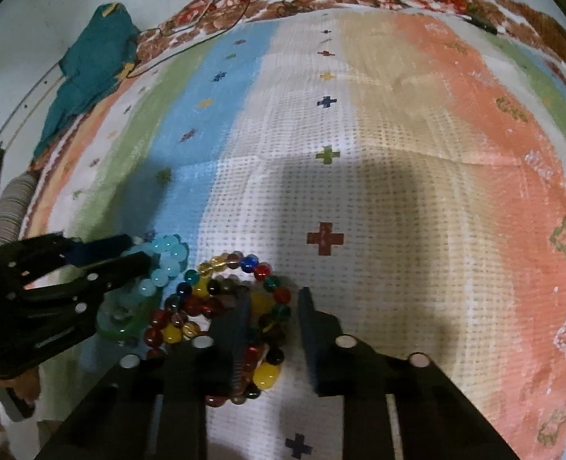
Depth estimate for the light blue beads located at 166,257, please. ~152 mm.
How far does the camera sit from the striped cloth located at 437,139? ~139 mm.
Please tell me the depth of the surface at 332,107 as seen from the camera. ~175 mm.
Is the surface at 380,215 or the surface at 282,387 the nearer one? The surface at 282,387.
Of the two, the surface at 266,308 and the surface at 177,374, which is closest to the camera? The surface at 177,374.
